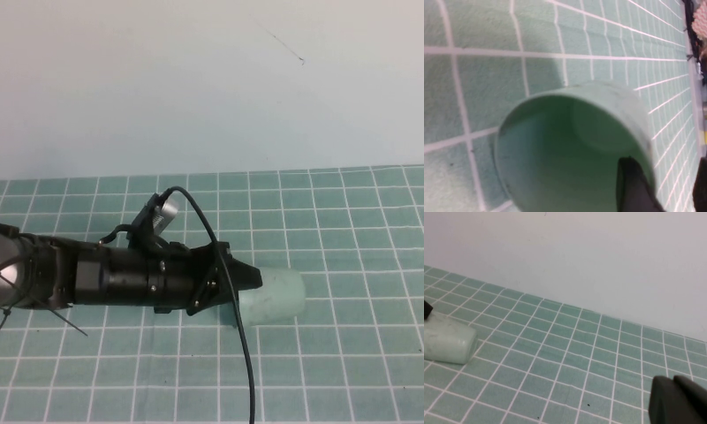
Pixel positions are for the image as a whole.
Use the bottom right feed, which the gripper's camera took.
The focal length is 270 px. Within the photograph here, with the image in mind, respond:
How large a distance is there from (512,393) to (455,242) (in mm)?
403

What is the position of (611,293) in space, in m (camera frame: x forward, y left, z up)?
(0.605, -0.105, 0.069)

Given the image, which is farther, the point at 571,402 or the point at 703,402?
the point at 571,402

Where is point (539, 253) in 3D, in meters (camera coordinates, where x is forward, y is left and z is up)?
(0.590, 0.056, 0.155)

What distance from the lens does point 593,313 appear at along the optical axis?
640mm

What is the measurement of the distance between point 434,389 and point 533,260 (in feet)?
1.12

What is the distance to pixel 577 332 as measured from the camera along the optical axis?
0.57 meters

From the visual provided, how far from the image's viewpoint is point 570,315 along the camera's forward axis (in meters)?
0.62

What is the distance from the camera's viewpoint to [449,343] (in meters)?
0.42

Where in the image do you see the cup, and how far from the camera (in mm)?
[446, 341], 424 mm

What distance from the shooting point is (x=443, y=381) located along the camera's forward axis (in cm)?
40.3

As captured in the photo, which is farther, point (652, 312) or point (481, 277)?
point (481, 277)

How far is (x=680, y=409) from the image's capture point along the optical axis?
0.09 m

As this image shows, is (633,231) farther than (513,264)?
No

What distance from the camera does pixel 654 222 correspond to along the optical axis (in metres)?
0.50

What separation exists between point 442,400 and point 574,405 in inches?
7.43

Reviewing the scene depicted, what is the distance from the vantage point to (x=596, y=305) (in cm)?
63.3

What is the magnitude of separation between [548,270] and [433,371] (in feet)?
1.05
